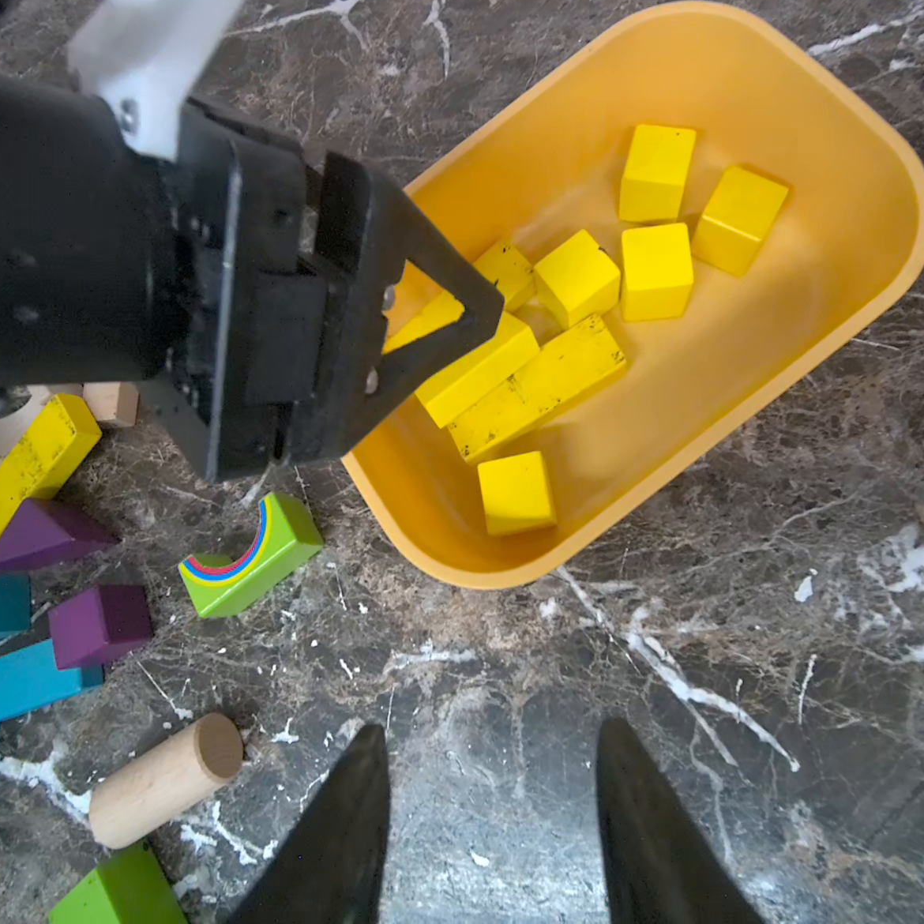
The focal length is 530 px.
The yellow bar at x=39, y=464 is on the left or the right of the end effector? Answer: left
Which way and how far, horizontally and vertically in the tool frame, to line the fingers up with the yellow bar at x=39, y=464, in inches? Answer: 9.9 left / 2.0 down
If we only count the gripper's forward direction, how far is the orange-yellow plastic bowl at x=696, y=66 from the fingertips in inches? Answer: 9.1
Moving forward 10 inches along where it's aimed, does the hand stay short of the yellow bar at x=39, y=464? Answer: nope
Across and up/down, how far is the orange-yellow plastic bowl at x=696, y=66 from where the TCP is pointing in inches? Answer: 3.7 right / 4.9 up
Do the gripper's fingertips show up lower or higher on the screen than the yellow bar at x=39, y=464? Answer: lower
